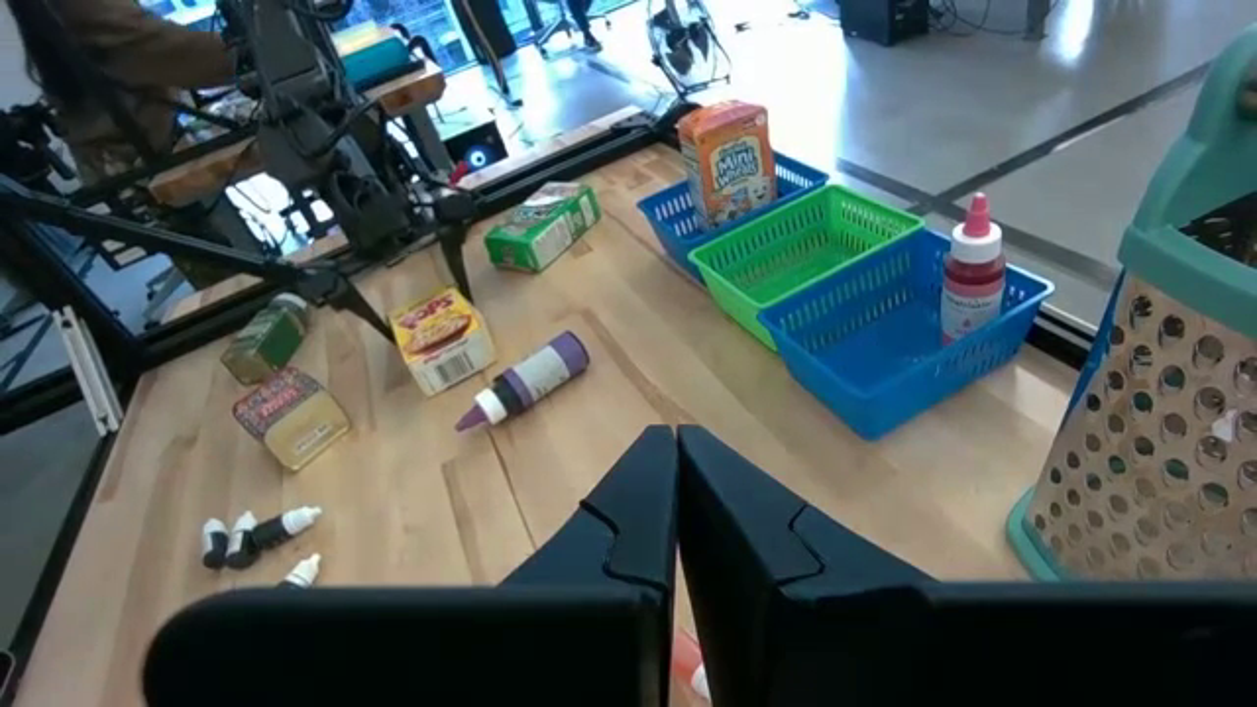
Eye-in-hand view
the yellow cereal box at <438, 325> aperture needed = 76 mm.
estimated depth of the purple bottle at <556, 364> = 516 mm.
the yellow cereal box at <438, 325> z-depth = 582 mm.
